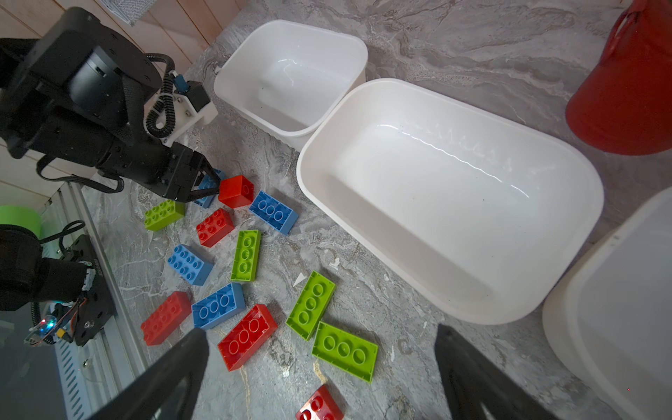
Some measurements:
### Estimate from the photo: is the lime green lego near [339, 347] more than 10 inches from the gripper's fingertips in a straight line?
no

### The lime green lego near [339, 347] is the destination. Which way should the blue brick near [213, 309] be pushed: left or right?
right

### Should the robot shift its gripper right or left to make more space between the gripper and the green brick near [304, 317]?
right

